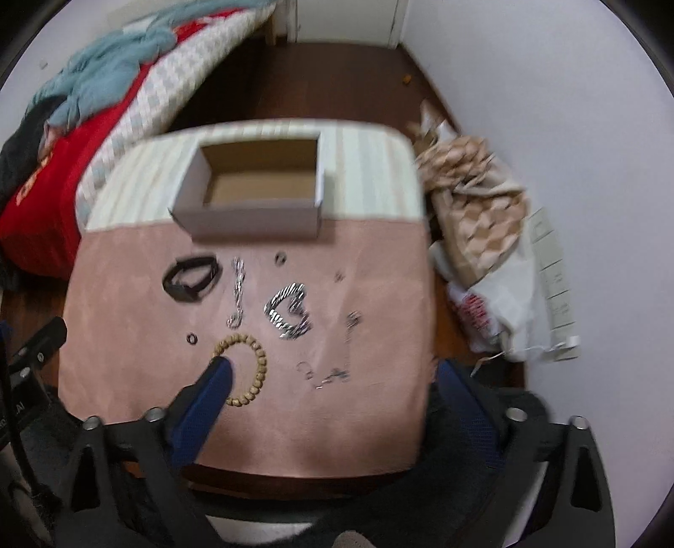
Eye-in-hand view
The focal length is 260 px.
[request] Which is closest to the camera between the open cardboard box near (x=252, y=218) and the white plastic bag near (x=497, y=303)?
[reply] The open cardboard box is closest.
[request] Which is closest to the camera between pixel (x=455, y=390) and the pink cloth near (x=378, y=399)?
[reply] Pixel (x=455, y=390) is closest.
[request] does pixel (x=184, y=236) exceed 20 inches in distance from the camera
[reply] no
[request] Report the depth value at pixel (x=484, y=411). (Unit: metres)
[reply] 0.069 metres or so.
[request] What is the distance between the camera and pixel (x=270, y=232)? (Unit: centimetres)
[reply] I'd say 31.0 centimetres.
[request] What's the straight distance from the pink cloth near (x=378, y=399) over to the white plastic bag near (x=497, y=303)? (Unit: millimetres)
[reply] It comes to 489 millimetres.
